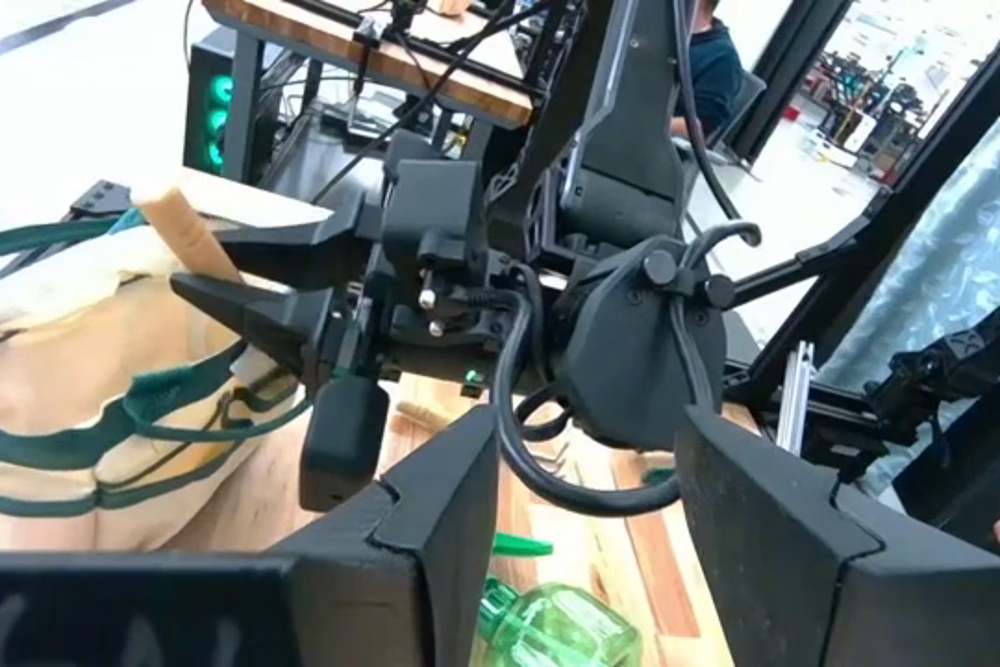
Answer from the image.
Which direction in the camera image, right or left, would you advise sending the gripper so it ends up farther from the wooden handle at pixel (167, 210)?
right
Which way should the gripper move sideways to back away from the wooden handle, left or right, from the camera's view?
right
